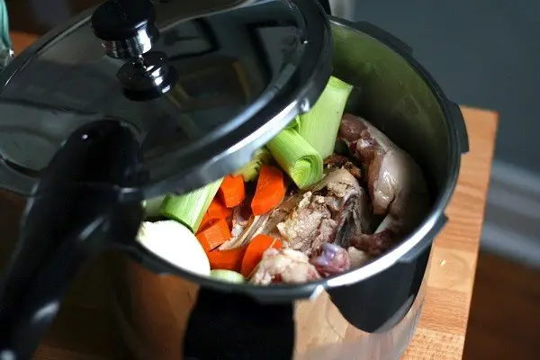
Looking at this photo, what's the depth of the orange carrot slice at (268, 190)? Report lengths in mm. Digits only. 695
